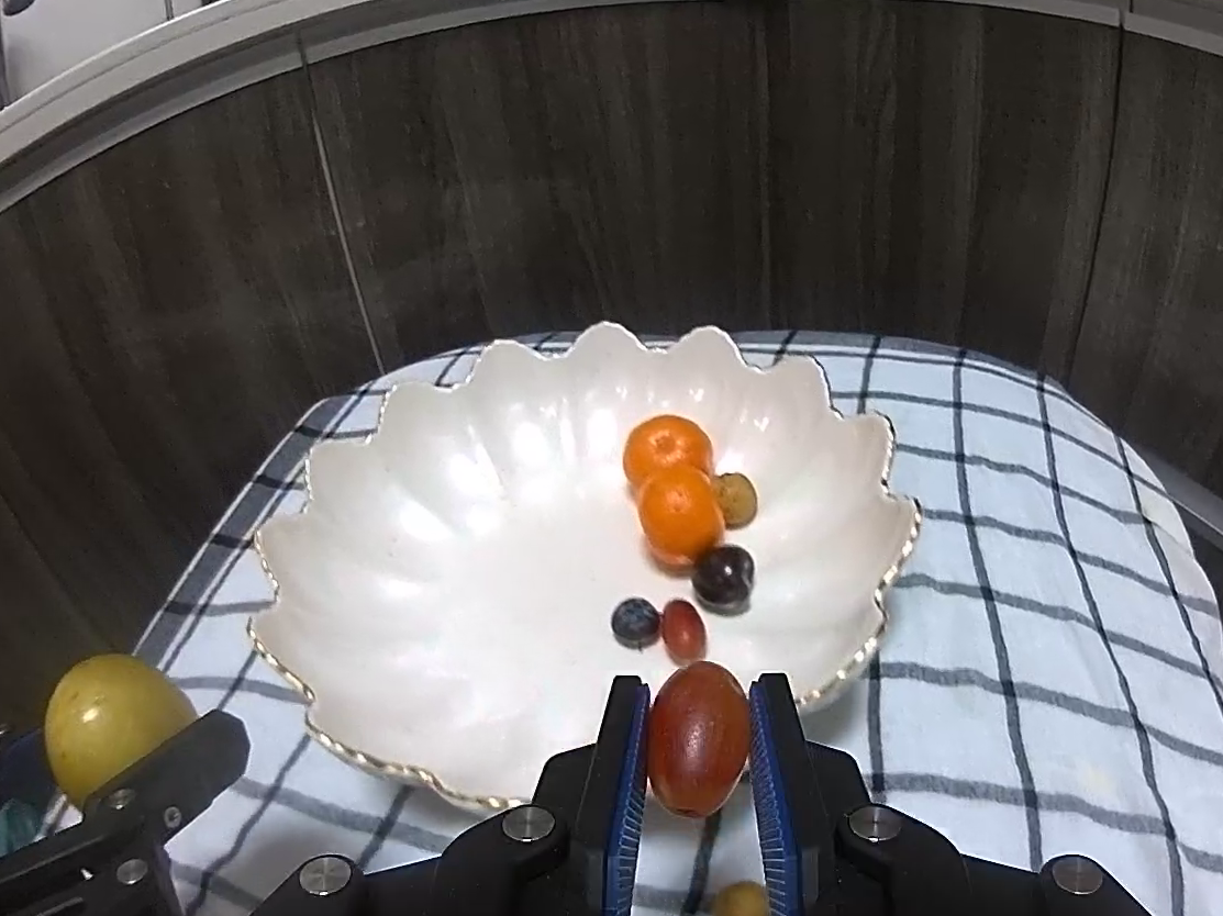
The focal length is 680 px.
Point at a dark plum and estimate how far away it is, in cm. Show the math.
Location: (724, 577)
Opposite edges: (714, 613), (732, 544)
Apparent size = sqrt((732 - 714)**2 + (613 - 544)**2) = 71 px
Actual size ~ 3.1 cm
Distance from the camera = focal length * actual size / apparent size = 680 * 3.1 / 71 = 29.7 cm
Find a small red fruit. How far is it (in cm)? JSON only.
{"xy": [684, 626], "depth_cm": 27.4}
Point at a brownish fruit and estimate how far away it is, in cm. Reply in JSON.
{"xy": [738, 498], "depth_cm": 32.8}
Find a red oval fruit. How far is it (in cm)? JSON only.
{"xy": [700, 750], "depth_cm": 11.8}
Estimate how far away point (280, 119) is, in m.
0.38
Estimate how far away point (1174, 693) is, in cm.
23.7
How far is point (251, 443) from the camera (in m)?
0.51
